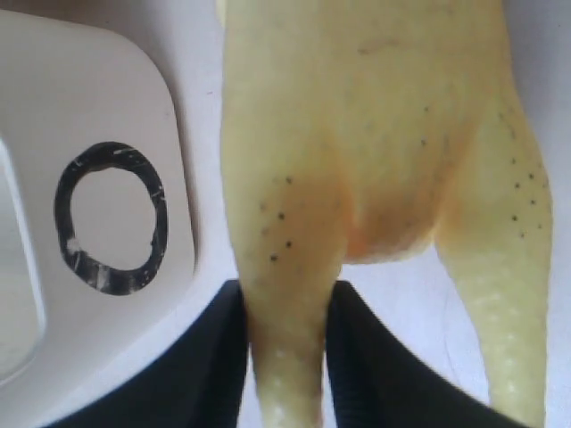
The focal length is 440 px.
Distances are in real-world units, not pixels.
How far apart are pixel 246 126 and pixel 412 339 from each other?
0.457ft

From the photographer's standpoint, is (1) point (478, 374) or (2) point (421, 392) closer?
(2) point (421, 392)

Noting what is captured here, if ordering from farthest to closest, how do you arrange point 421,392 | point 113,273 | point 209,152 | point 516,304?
point 209,152
point 113,273
point 516,304
point 421,392

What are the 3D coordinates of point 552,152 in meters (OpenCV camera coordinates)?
(0.090, -0.014, 0.150)

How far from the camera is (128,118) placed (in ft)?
0.61

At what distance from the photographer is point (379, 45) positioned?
0.10 m

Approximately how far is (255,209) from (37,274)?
9.2 cm

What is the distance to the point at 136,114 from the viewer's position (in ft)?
0.62

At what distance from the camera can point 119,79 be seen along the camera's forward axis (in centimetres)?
18.5

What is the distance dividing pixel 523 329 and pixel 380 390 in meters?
0.07

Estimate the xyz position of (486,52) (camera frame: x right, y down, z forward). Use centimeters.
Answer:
(4.9, -3.4, 10.7)

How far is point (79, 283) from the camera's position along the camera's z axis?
0.16 metres

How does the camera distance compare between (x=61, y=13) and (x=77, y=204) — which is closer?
(x=77, y=204)

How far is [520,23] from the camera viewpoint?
0.475ft

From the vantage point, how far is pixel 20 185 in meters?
0.14

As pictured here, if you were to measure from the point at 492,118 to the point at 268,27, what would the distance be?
0.06 meters

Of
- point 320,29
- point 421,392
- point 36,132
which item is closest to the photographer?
point 421,392

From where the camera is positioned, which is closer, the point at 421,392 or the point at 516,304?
the point at 421,392

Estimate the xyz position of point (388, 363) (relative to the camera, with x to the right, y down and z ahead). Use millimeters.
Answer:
(18, 30, 77)

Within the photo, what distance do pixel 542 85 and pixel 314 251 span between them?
0.10 m

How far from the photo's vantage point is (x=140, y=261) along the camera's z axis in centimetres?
18.9

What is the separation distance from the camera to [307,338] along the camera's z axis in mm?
102

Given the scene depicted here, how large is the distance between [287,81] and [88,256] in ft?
0.37
